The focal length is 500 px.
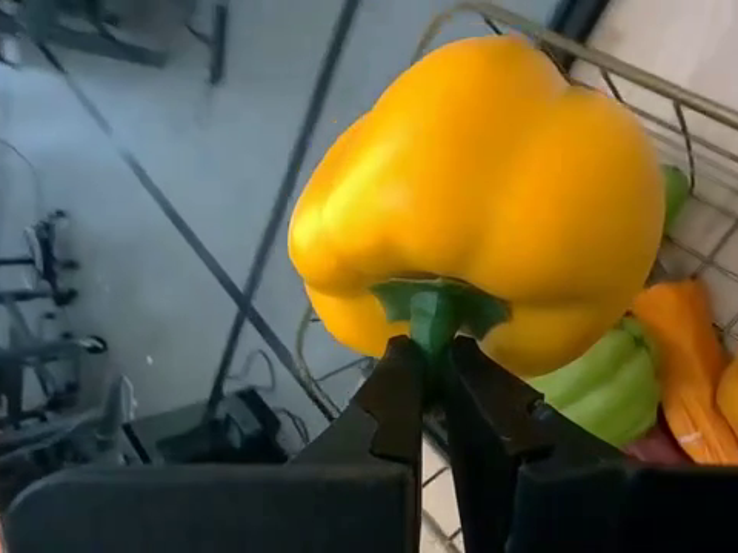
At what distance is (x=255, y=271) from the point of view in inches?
79.70

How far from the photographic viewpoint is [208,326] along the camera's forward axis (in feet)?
7.623

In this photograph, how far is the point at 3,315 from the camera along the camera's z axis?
3.529 m

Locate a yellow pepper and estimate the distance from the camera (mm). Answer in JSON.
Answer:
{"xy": [486, 200], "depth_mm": 81}

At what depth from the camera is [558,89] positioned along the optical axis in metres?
0.088

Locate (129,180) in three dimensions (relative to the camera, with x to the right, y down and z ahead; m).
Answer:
(-1.280, -0.515, 2.721)

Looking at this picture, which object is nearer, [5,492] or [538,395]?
[538,395]

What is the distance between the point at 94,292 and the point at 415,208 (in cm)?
361.6

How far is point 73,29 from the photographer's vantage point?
2124 millimetres

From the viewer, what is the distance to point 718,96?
243mm

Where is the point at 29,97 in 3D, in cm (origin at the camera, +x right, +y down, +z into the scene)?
(-240.3, -127.0, 361.7)

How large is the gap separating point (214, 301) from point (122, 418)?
1.431m

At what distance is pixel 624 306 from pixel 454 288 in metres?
0.035

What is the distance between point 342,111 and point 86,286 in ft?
8.245

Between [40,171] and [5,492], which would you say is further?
[40,171]

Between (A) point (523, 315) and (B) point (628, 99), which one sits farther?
(B) point (628, 99)

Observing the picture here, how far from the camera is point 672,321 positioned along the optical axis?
9.32 inches

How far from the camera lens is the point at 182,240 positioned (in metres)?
2.405
